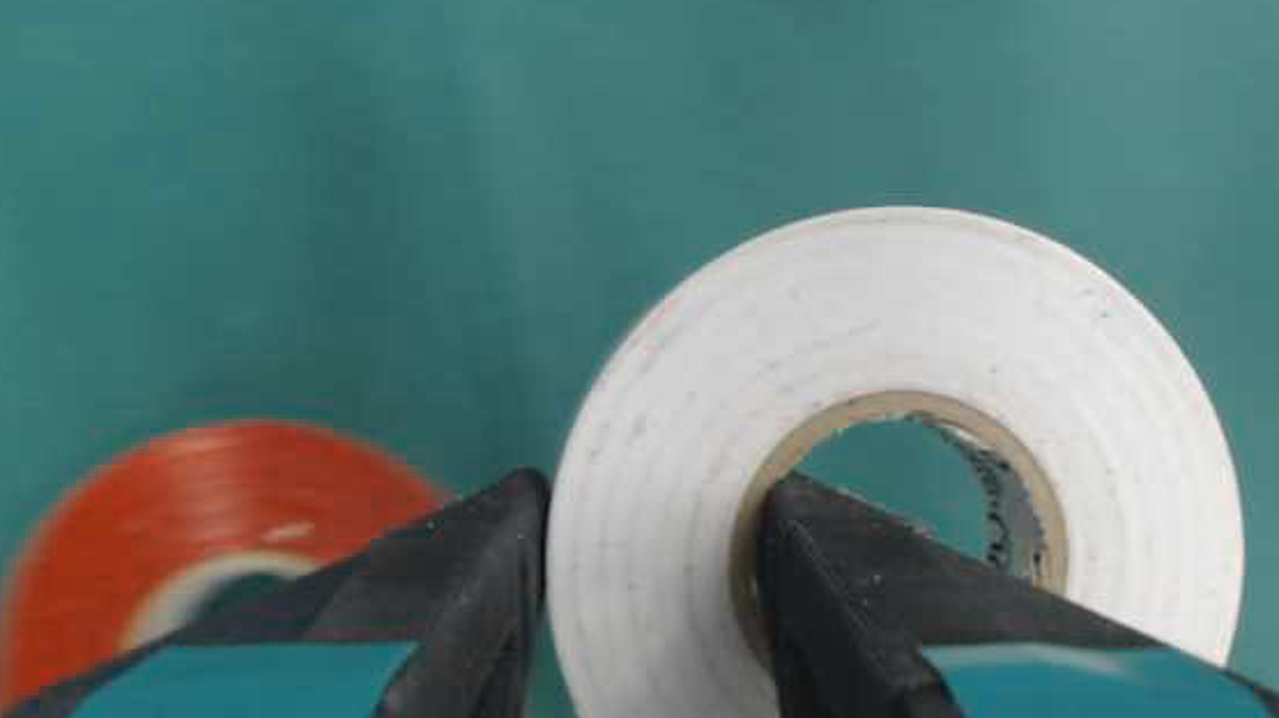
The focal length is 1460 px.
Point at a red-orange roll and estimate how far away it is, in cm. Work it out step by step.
Pixel: (201, 509)
Endpoints: (140, 445), (211, 597)
Size in pixels = √((211 − 140)² + (597 − 445)²) = 168 px
True size ≈ 2.4 cm
Depth = focal length × true size ÷ size in pixels = 1460 × 2.4 ÷ 168 = 20.9 cm
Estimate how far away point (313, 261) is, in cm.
23.4
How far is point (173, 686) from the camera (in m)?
0.099
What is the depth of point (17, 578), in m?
0.209
